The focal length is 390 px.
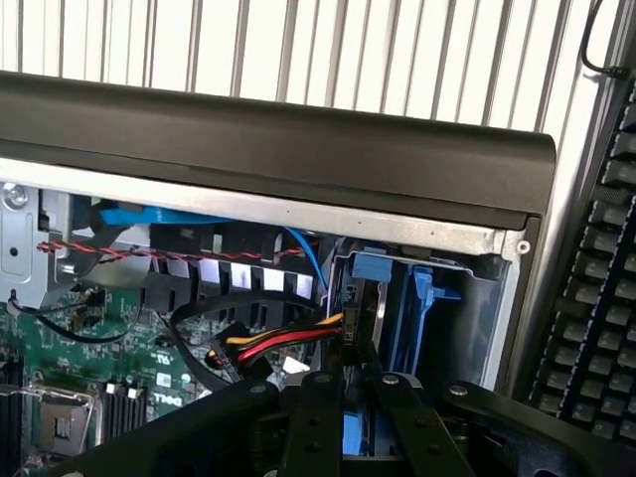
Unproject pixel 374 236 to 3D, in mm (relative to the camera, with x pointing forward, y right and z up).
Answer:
(152, 22, 3)

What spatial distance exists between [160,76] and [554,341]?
0.382 m

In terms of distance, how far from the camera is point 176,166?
0.159 m

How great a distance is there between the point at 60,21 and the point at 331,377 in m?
0.398

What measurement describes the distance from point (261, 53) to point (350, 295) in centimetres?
23.9

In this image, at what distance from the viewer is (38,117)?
0.540 feet

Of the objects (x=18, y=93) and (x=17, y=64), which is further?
(x=17, y=64)

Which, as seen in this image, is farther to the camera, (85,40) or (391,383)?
(85,40)

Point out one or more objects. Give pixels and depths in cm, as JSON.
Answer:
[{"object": "disk", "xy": [360, 299], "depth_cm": 17.6}]

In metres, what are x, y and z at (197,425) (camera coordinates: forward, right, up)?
(0.081, -0.025, -0.038)

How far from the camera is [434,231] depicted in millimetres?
148

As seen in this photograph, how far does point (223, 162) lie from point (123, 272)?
0.245m

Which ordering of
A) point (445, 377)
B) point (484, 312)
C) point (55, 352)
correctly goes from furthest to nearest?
point (55, 352) → point (445, 377) → point (484, 312)

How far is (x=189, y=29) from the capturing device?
32.5 centimetres

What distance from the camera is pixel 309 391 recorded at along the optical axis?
0.098m

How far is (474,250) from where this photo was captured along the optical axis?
14.8 cm

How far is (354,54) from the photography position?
0.312 metres

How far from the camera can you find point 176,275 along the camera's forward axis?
0.249 m
